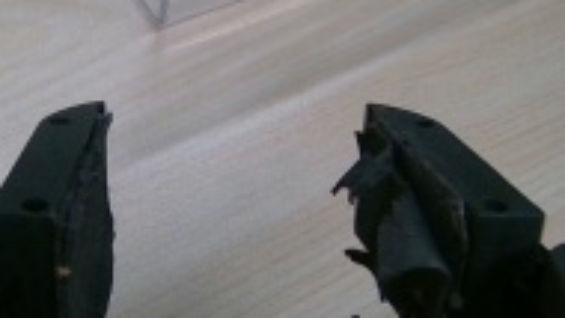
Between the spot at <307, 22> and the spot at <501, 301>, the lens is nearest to the spot at <501, 301>.
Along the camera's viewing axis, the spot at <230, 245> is 14.8 cm out.
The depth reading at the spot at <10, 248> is 7.0 cm.
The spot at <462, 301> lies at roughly 8.1 cm from the camera.
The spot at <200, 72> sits 16.9 cm from the camera.
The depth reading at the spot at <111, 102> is 15.7 cm.
